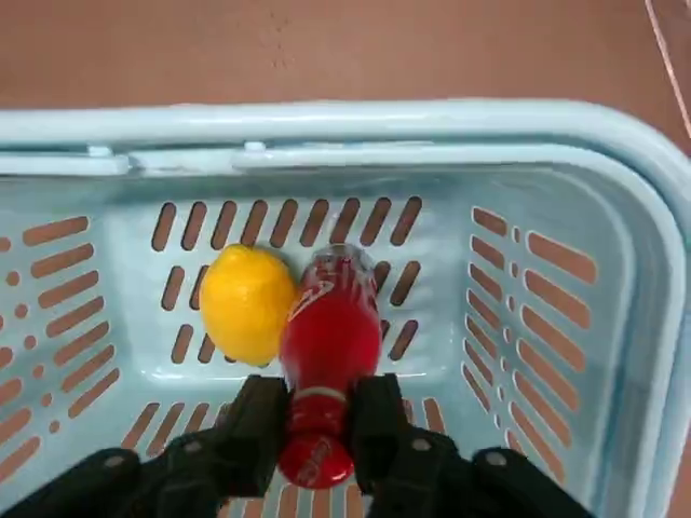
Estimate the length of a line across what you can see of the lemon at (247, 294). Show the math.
Actual span ≈ 7.6 cm
Edges: (225, 357), (263, 251)
Apparent span = √((263 - 225)² + (357 - 251)²) = 113 px
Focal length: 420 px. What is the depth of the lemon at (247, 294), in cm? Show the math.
Distance from the camera = focal length · actual span / apparent span = 420 · 7.6 / 113 = 28.2 cm
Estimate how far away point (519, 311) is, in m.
0.219
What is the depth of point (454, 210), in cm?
29.4
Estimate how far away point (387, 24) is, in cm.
26.3
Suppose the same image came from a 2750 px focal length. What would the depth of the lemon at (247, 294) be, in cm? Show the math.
Distance from the camera = focal length · actual span / apparent span = 2750 · 7.6 / 113 = 185.0 cm
